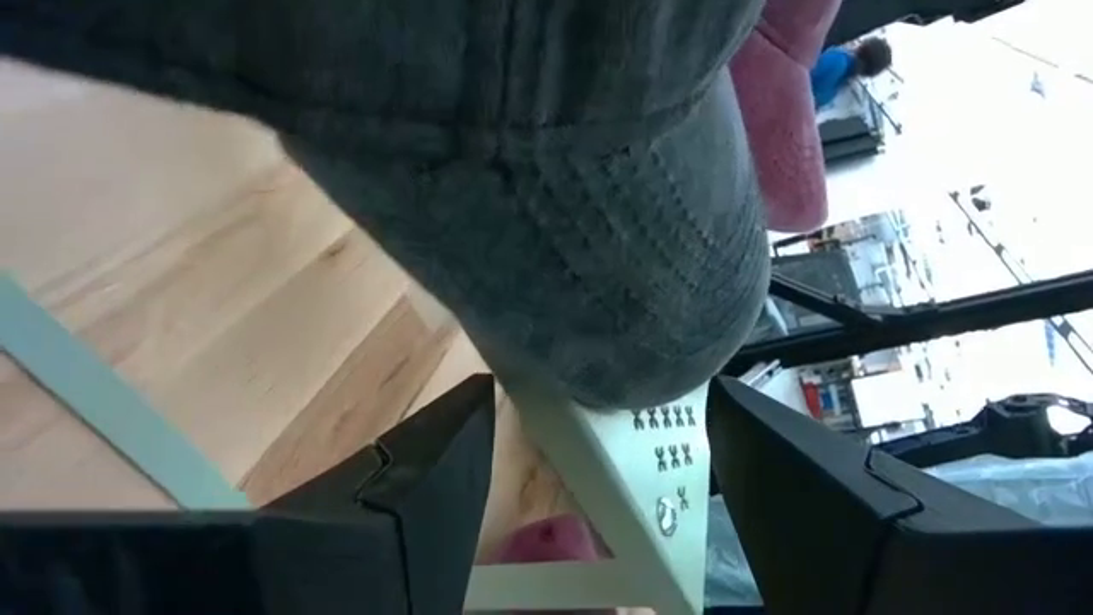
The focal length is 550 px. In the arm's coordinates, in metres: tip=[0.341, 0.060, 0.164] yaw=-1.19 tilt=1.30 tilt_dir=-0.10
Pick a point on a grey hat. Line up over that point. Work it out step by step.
Grey hat: pixel (514, 128)
Spot straight below the gripper: (581, 414)
Offset right in the image ≈ -0.058 m
Offset up in the image ≈ 0.005 m
Image right, in the arm's axes = (cos(yaw), sin(yaw)) = (cos(-1.19), sin(-1.19)) = (0.372, -0.928)
Image up, in the arm's axes = (-sin(yaw), cos(yaw)) = (0.928, 0.372)
Move = offset right × image right + offset up × image up = -0.058 × (0.372, -0.928) + 0.005 × (0.928, 0.372) = (-0.017, 0.056) m
Goal = tip + move = (0.341, 0.060) + (-0.017, 0.056) = (0.324, 0.116) m
Distance to move = √((-0.017)² + 0.056²) = 0.059 m
Lined up already (within 0.02 m)? 0.059 ≥ 0.02, so no
